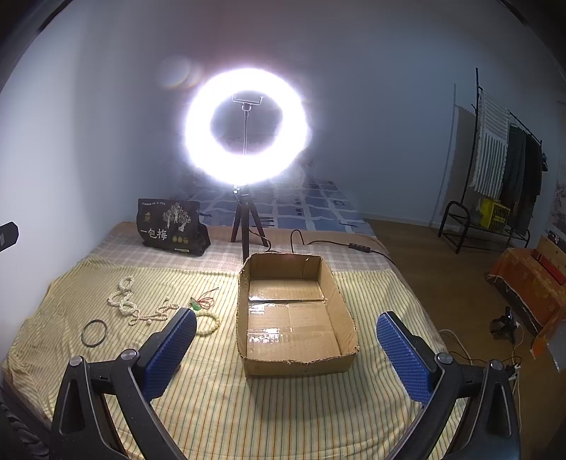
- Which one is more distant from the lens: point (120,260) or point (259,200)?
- point (259,200)
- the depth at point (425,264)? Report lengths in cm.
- 126.9 cm
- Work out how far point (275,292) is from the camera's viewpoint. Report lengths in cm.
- 45.3 cm
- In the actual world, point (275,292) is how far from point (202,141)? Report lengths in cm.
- 38.7 cm
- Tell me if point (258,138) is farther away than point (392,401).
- yep
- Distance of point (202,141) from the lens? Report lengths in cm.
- 44.7 cm
